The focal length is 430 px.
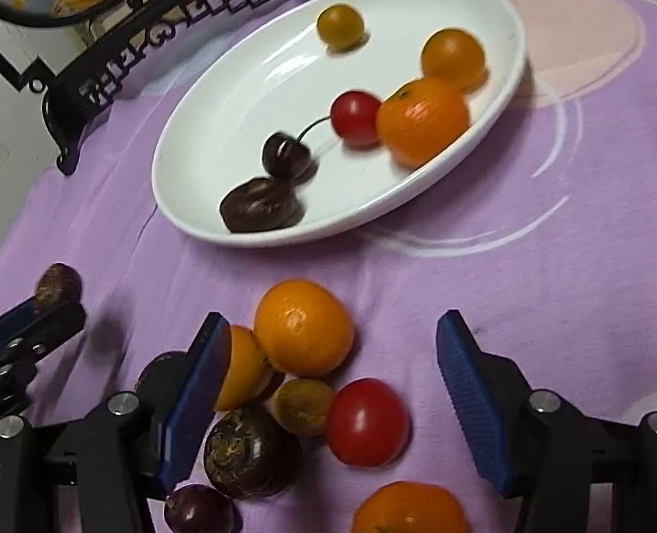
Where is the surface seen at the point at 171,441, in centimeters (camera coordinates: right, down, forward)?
(-3.1, 3.5, 7.5)

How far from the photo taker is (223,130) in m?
0.304

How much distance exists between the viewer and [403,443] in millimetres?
139

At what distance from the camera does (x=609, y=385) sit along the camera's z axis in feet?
0.400

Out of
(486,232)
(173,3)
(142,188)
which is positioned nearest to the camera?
(486,232)

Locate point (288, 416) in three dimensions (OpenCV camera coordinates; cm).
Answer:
(-1.5, 5.7, 15.4)

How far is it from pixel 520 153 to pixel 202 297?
187 mm

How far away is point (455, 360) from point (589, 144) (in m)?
0.139

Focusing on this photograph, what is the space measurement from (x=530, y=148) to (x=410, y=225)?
0.239ft

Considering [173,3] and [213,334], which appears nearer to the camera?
[213,334]

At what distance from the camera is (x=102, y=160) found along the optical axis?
1.297 ft

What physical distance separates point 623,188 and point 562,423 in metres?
0.133

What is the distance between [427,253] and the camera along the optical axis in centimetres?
18.6

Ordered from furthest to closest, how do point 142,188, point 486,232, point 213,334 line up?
point 142,188
point 486,232
point 213,334

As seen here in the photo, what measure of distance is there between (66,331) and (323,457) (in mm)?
146

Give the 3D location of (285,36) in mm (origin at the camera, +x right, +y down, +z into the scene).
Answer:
(-38, -194, 321)

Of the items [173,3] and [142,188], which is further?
[173,3]

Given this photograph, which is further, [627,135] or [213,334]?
[627,135]

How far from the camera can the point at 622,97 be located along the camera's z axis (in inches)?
6.74

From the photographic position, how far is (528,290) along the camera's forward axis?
0.155 metres

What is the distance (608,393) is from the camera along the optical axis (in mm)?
121

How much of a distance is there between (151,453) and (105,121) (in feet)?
1.822

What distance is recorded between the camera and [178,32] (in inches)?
16.97
